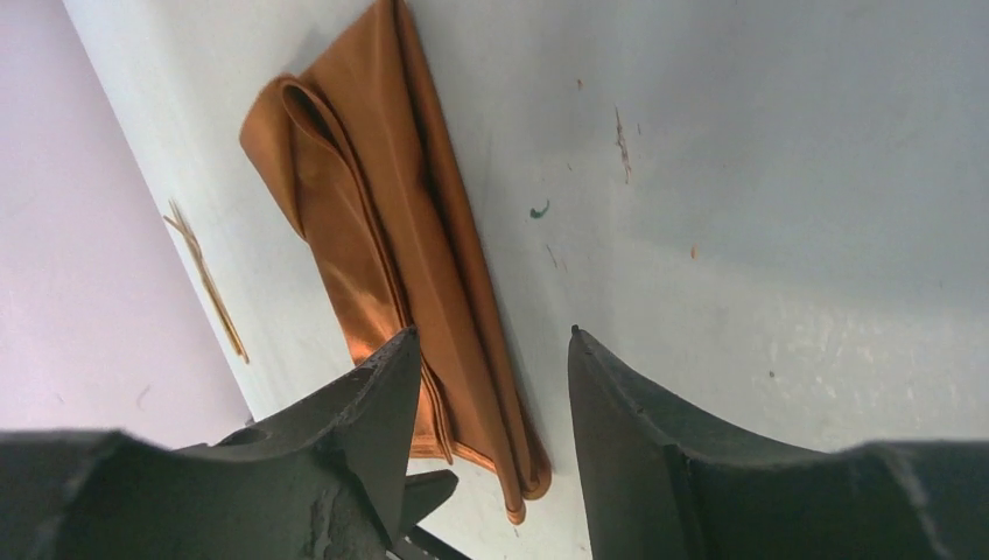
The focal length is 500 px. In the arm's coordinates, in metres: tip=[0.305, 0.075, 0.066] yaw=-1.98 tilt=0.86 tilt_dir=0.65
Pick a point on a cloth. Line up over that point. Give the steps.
Cloth: at (344, 139)
Where the gripper would land: (605, 273)
Offset right in the image ~ -0.154 m
Offset up in the image ~ 0.024 m
Image right, in the arm's axes = (cos(yaw), sin(yaw)) = (cos(-1.98), sin(-1.98)) = (-0.398, -0.917)
Image up, in the arm's axes = (-sin(yaw), cos(yaw)) = (0.917, -0.398)
Move = offset right * image right + offset up * image up = -0.154 * (-0.398, -0.917) + 0.024 * (0.917, -0.398) = (0.083, 0.132) m
Goal = tip + move = (0.305, 0.075) + (0.083, 0.132) = (0.388, 0.207) m
Length of the move = sqrt(0.083**2 + 0.132**2) = 0.156 m
Lined up before moving (within 0.02 m)? 0.156 >= 0.02, so no
